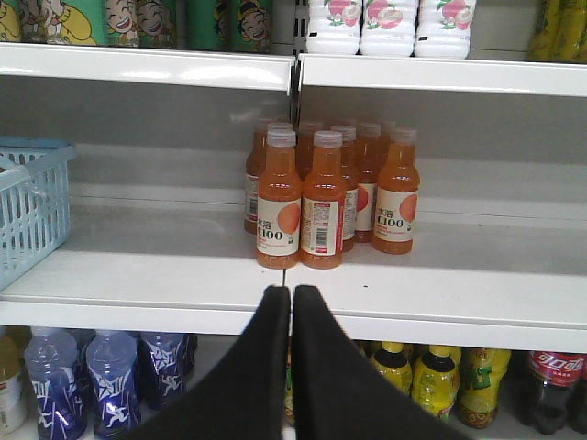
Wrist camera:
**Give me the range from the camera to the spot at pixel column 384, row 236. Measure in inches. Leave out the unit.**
28.6

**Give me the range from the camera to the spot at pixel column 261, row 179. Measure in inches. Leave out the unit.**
25.3

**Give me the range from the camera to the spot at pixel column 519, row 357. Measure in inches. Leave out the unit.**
32.2

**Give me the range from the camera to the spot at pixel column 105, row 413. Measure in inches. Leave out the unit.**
27.1

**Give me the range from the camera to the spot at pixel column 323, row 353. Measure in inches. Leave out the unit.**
3.3

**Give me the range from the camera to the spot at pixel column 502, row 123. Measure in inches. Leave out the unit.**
32.4

